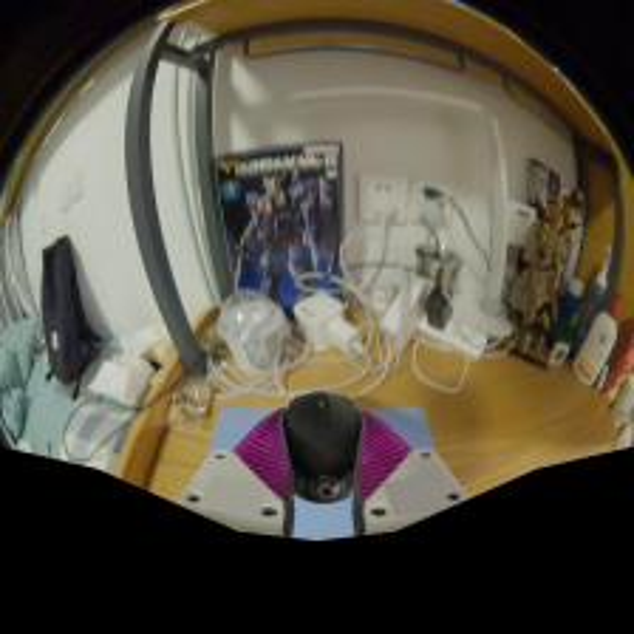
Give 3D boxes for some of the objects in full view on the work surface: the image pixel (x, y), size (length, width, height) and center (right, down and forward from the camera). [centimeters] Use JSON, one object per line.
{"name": "clear plastic bag", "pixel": [191, 406], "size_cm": [8.1, 5.5, 2.2], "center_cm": [-17.4, 12.4, 29.5]}

